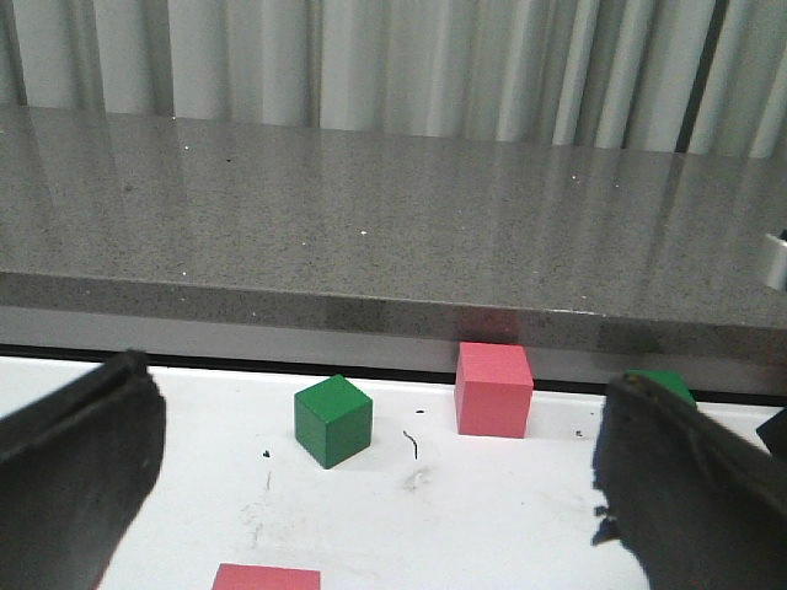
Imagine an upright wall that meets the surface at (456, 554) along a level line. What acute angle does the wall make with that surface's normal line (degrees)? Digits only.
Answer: 0
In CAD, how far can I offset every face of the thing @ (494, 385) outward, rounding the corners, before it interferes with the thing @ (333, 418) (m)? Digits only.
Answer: 0.079
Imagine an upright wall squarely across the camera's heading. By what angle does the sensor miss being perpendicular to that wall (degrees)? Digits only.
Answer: 60
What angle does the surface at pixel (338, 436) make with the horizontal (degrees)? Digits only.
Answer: 89
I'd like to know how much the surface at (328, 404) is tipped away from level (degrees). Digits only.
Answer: 1
